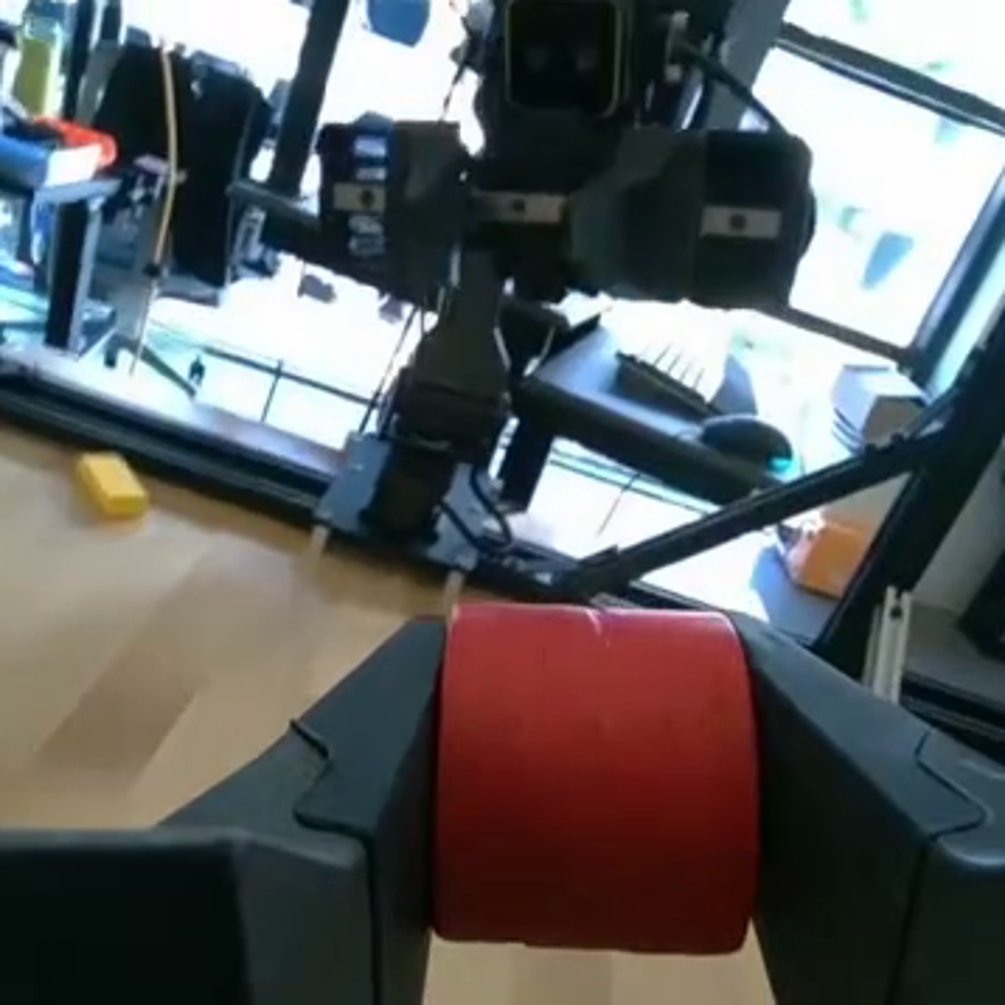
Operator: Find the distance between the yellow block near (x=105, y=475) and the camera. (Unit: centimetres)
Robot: It's about 64.9 cm away.
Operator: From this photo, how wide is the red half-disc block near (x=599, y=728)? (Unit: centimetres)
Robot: 3.0 cm
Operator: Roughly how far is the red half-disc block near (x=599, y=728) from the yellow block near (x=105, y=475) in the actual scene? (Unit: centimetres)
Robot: They're about 63.6 cm apart.
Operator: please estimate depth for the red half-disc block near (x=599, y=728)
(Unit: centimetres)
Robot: Its depth is about 8.4 cm.
